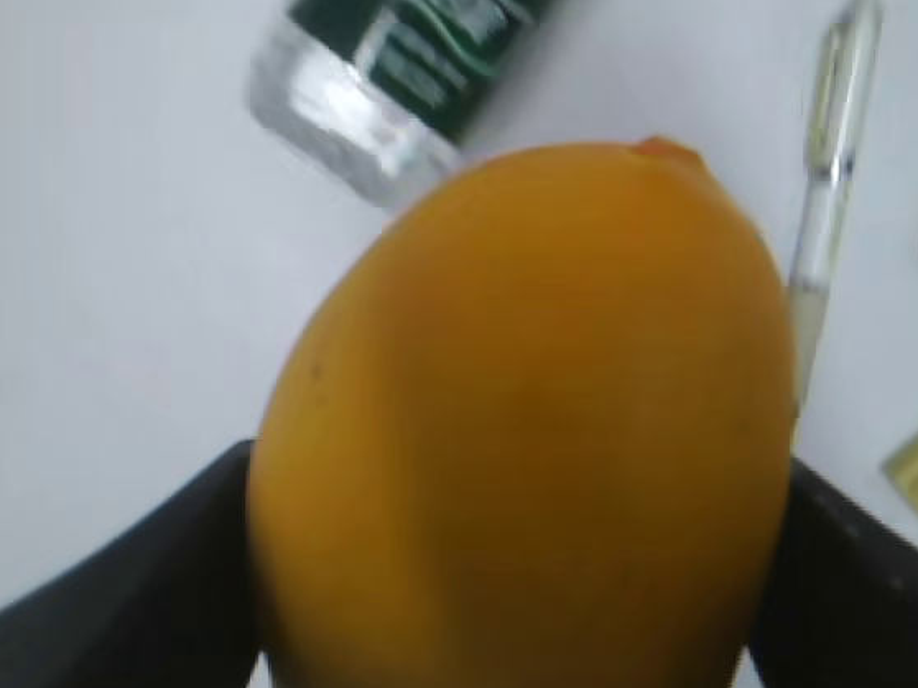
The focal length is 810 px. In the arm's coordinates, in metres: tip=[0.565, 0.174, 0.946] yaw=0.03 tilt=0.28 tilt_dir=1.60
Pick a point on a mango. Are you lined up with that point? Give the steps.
Mango: at (528, 430)
Going straight down, the gripper lands at: (505, 522)
Offset right in the picture ≈ 0.001 m
Offset up in the picture ≈ 0.025 m
Picture right, in the arm's axes = (cos(yaw), sin(yaw)) = (cos(0.03), sin(0.03)) = (1.000, 0.030)
Picture up, in the arm's axes = (-sin(yaw), cos(yaw)) = (-0.030, 1.000)
Move = offset right * picture right + offset up * picture up = 0.001 * (1.000, 0.030) + 0.025 * (-0.030, 1.000) = (0.000, 0.025) m
Goal = tip + move = (0.565, 0.174) + (0.000, 0.025) = (0.565, 0.199) m
Distance to move = sqrt(0.000^2 + 0.025^2) = 0.025 m
Lined up (within 0.02 m)? 0.025 >= 0.02, so no
